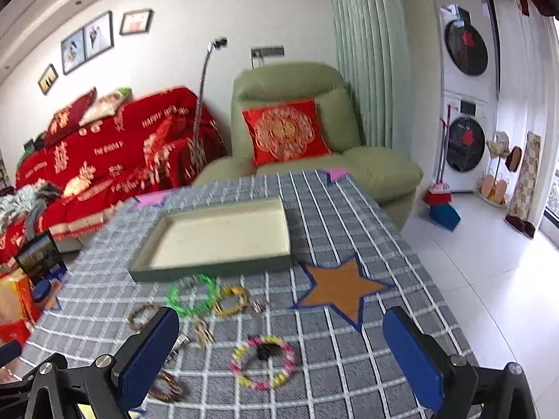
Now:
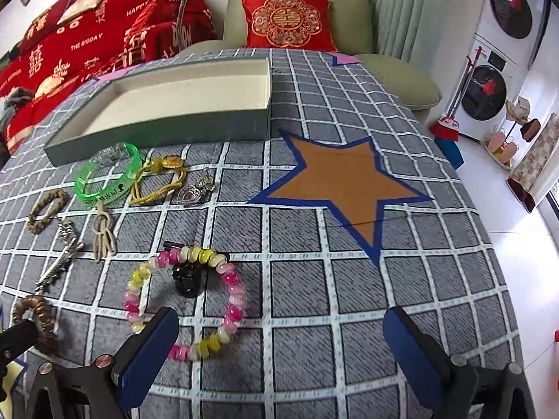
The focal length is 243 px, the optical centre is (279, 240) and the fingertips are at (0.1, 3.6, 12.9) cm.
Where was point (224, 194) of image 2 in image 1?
[273, 307]
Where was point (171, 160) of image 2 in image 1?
[237, 288]
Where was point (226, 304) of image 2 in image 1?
[284, 360]
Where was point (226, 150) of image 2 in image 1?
[268, 279]
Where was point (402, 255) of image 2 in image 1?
[375, 325]
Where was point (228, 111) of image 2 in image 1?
[266, 257]
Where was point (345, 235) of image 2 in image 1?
[341, 320]
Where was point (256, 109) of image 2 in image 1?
[283, 254]
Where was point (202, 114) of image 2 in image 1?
[250, 260]
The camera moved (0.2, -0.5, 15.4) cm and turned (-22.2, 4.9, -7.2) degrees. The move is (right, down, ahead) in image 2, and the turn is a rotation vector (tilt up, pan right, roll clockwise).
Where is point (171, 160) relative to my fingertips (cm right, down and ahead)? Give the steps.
In image 1: (237, 288)
Lens distortion: too large to triangulate
Depth by eye ≈ 18.6 cm
Right of the camera ≈ -9.3 cm
Down from the camera ≈ -7.0 cm
Offset = (right, down, depth) - fingertips = (-9.3, -7.0, 18.6) - (0.1, 3.6, 12.9) = (-9.4, -10.6, 5.7) cm
Would closing now pinch that exact spot? no
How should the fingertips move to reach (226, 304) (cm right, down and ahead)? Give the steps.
In image 1: (284, 360)
Lens distortion: too large to triangulate
Depth by eye ≈ 13.4 cm
Right of the camera ≈ -3.1 cm
Down from the camera ≈ 3.7 cm
Offset = (right, down, depth) - fingertips = (-3.1, 3.7, 13.4) - (0.1, 3.6, 12.9) = (-3.2, 0.1, 0.5) cm
Would closing now pinch that exact spot? maybe
